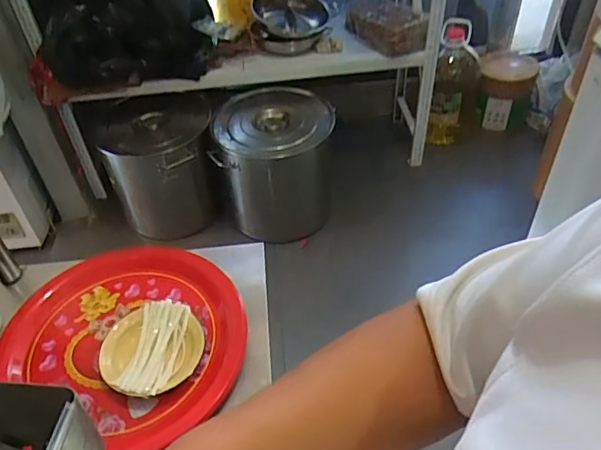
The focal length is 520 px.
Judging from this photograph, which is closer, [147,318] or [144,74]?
[147,318]

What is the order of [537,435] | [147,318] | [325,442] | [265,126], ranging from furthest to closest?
[265,126] → [147,318] → [325,442] → [537,435]

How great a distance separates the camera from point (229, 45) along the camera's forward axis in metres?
1.845

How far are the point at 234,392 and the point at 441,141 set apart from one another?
214.3 centimetres

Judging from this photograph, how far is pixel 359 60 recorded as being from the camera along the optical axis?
209.9 centimetres

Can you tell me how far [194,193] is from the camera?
192.3 centimetres

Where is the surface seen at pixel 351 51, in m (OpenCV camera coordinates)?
(0.197, -0.681, 2.062)

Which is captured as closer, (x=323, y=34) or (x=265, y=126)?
(x=265, y=126)

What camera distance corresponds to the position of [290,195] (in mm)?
1885

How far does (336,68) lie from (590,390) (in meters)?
2.005

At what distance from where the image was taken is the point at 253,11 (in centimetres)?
180.9

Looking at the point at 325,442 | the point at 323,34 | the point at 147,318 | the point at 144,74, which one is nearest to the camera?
the point at 325,442

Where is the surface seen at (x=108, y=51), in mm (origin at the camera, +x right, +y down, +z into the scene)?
(-579, -523, 1552)

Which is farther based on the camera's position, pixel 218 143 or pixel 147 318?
pixel 218 143

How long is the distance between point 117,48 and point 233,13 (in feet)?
1.676

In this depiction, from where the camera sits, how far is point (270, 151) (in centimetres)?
182.6

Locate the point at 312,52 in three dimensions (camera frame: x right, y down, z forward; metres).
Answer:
(0.044, -0.674, 2.052)

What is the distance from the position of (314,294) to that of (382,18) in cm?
121.0

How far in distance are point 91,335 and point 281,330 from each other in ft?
4.154

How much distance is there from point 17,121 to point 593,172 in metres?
1.952

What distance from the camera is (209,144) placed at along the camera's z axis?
176.3cm

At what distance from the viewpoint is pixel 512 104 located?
266.2 centimetres

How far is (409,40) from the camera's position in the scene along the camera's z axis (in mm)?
2212
